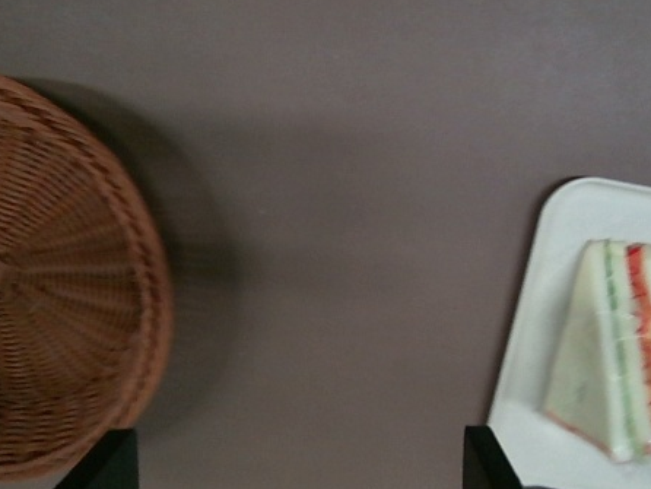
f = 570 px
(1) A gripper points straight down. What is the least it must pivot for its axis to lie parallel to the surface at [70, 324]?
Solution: Approx. 87 degrees
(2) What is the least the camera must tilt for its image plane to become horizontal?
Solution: Approx. 16 degrees
